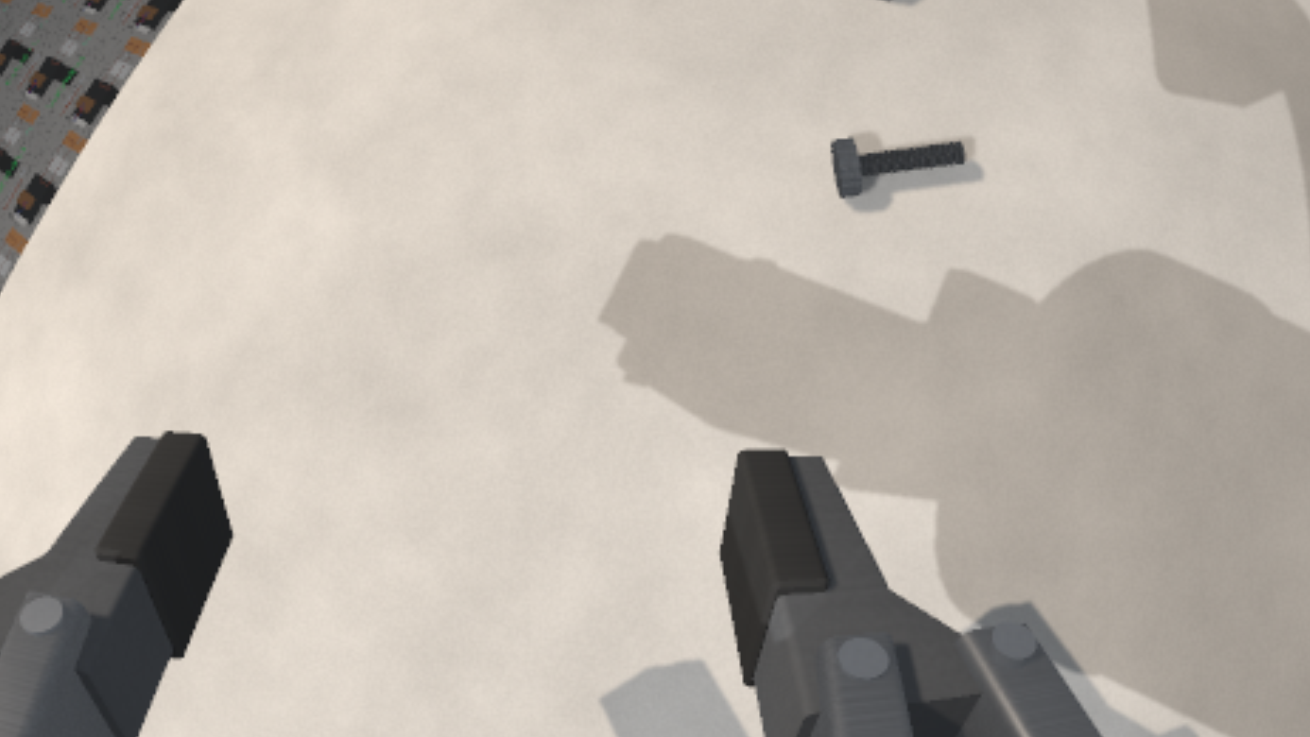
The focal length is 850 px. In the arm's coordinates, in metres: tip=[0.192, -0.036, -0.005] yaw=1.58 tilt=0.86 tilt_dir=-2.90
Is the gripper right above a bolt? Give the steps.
Bolt: pixel (886, 162)
Where the gripper would land if lowered vertically: (593, 536)
Gap right in the image: about 0.063 m
Gap up in the image: about 0.069 m
Image right, in the arm's axes = (cos(yaw), sin(yaw)) = (cos(1.58), sin(1.58)) = (-0.009, 1.000)
Image up, in the arm's axes = (-sin(yaw), cos(yaw)) = (-1.000, -0.009)
Move = gap right * image right + gap up * image up = 0.063 * (-0.009, 1.000) + 0.069 * (-1.000, -0.009) = (-0.070, 0.062) m
Goal = tip + move = (0.192, -0.036) + (-0.070, 0.062) = (0.122, 0.026) m
Length of the move = sqrt((-0.070)^2 + 0.062^2) = 0.094 m
Lined up (within 0.02 m)? 0.094 >= 0.02, so no
